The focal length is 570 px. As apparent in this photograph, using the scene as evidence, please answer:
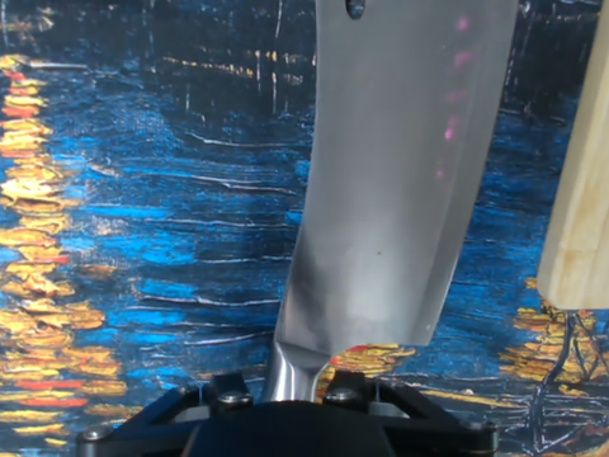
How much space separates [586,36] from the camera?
0.25m

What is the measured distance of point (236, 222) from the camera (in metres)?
0.24

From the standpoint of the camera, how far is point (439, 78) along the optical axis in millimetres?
238

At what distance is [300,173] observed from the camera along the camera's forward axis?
9.45 inches

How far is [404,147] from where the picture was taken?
0.24 meters

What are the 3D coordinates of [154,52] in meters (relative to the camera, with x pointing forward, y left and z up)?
(0.209, 0.055, 0.064)

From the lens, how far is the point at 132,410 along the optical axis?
26.4 centimetres

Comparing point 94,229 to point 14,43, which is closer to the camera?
point 14,43

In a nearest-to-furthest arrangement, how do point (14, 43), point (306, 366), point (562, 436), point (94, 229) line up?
1. point (14, 43)
2. point (94, 229)
3. point (306, 366)
4. point (562, 436)

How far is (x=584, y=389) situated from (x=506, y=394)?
0.157ft

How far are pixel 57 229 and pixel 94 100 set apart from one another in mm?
53

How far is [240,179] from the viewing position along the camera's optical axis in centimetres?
23.5

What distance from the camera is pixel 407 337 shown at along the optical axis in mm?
283

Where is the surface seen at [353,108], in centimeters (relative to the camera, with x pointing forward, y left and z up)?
(23.4, -2.0, 4.9)

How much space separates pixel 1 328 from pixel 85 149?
0.08 meters

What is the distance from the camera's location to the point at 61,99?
0.21m

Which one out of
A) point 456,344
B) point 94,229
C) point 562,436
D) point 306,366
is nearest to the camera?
point 94,229

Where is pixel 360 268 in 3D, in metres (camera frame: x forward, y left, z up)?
(0.262, -0.026, -0.018)

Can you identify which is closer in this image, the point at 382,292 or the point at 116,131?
the point at 116,131

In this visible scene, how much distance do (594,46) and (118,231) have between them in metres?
0.21

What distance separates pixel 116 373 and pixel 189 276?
5.7 centimetres

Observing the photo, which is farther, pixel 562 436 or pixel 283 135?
pixel 562 436

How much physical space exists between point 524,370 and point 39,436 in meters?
0.24
